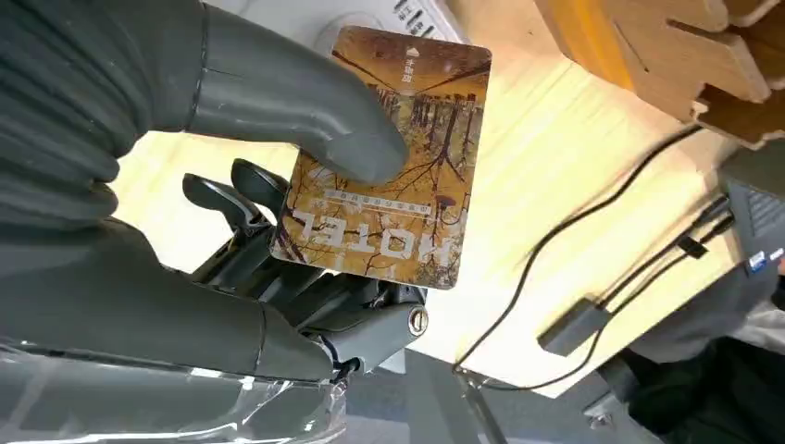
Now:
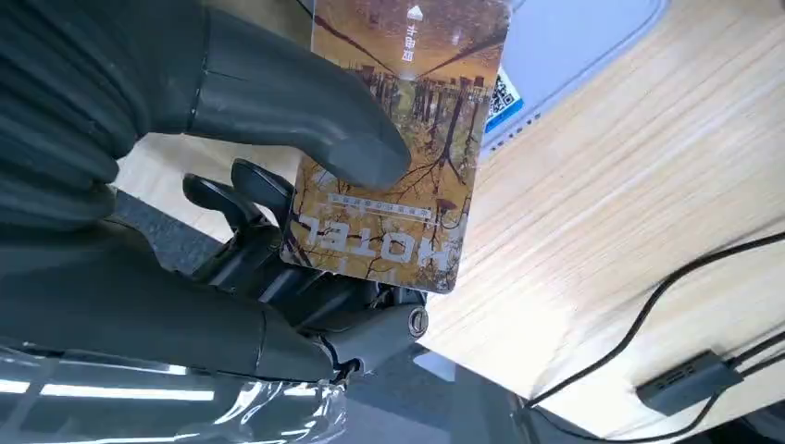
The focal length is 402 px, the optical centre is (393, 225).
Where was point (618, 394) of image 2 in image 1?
[527, 345]
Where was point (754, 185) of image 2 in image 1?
[583, 170]
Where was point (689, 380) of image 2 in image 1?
[573, 325]
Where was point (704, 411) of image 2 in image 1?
[592, 348]
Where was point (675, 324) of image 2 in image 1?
[554, 281]
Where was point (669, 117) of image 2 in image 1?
[512, 128]
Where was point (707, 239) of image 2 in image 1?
[561, 212]
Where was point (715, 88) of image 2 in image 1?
[538, 106]
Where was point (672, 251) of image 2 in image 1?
[538, 225]
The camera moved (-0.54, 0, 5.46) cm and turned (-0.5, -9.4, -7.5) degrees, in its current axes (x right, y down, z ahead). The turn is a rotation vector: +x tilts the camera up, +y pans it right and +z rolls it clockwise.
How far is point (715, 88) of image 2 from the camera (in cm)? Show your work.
Same point in image 1: (538, 106)
Lens distortion: small
Corrected for the turn = (538, 106) rotated by (0.5, 9.4, 7.5) degrees = (635, 119)
Disparity in x = 635 − 715 = -80 px
Pixels from centre = 635 − 393 = 242 px
Depth = (focal length × move right − pixels from centre × move ahead) ÷ disparity = (402 × (-0.54) − 242 × 5.46) ÷ (-80) = (-217.08 − 1321.32) ÷ (-80) = -1538.4 ÷ (-80) = 19.2 cm
